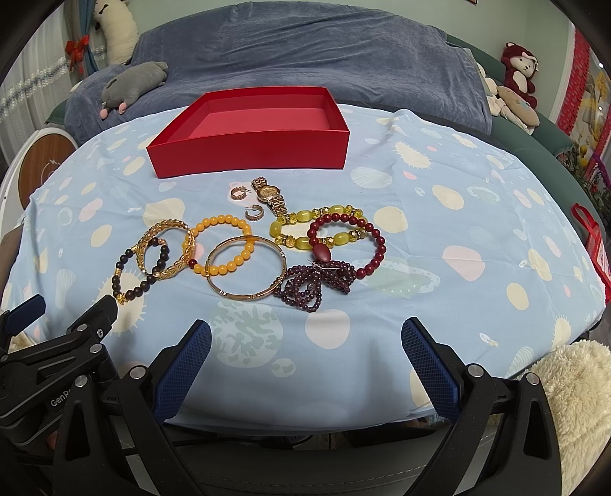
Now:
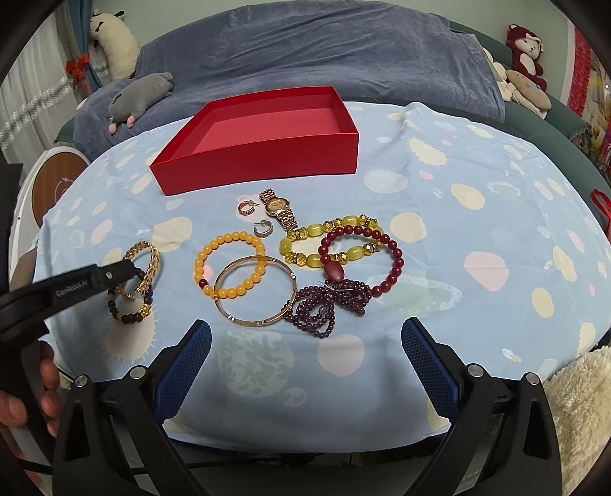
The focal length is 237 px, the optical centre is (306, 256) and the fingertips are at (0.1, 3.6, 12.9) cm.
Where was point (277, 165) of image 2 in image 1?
[269, 156]
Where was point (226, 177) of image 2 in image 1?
[219, 164]
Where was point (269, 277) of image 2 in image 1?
[258, 256]
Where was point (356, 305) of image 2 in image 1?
[342, 284]
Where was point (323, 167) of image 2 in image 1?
[313, 161]
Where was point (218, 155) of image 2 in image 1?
[212, 142]
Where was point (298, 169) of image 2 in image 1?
[289, 161]
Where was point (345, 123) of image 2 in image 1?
[337, 122]
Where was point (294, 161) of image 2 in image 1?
[286, 153]
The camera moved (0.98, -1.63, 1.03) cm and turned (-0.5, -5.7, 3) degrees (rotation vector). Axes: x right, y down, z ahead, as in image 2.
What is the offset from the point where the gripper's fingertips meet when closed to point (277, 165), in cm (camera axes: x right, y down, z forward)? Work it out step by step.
Same point in image 1: (269, 156)
Lens distortion: too large to triangulate
Estimated depth ≈ 23.8 cm
Right of the camera ≈ -3.1 cm
Down from the camera ≈ -9.7 cm
From the fingertips = (right, down, depth) − fingertips = (-3.1, -9.7, 23.8) − (0.1, 3.6, 12.9) = (-3.2, -13.3, 10.9) cm
Between the fingers? no
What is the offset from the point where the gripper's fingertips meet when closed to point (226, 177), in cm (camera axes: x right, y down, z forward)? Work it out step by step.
Same point in image 1: (219, 164)
Lens distortion: too large to triangulate
Estimated depth ≈ 24.7 cm
Right of the camera ≈ -9.1 cm
Down from the camera ≈ -8.9 cm
From the fingertips = (right, down, depth) − fingertips = (-9.1, -8.9, 24.7) − (0.1, 3.6, 12.9) = (-9.2, -12.5, 11.8) cm
Between the fingers? no
